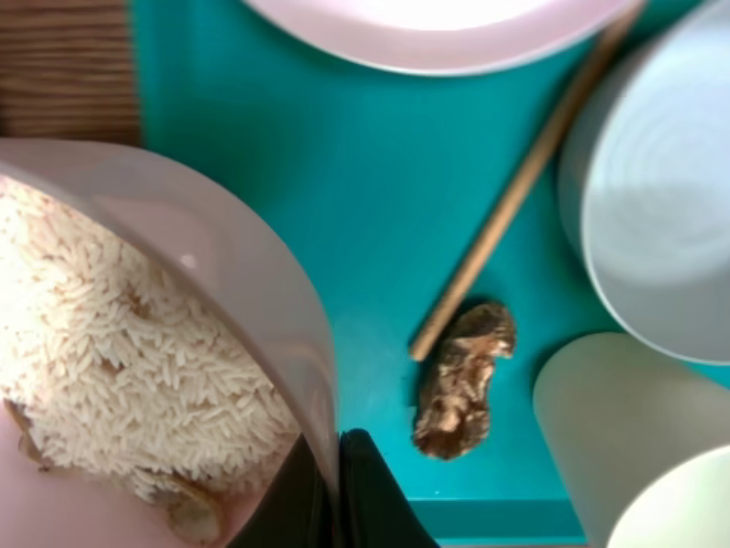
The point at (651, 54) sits 14 cm from the camera.
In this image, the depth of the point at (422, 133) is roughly 19 cm.
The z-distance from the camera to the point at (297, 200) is 19 cm.
